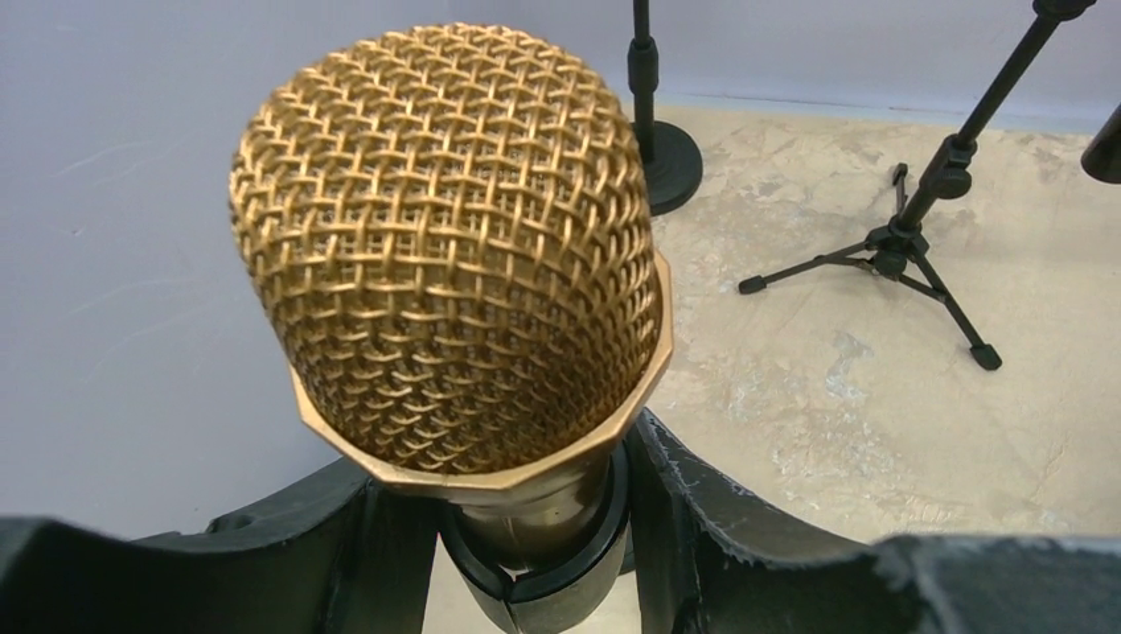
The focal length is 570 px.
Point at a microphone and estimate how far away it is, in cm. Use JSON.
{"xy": [456, 267], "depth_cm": 6.3}
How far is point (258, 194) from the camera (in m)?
0.07
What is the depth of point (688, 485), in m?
0.09
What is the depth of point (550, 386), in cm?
7.4
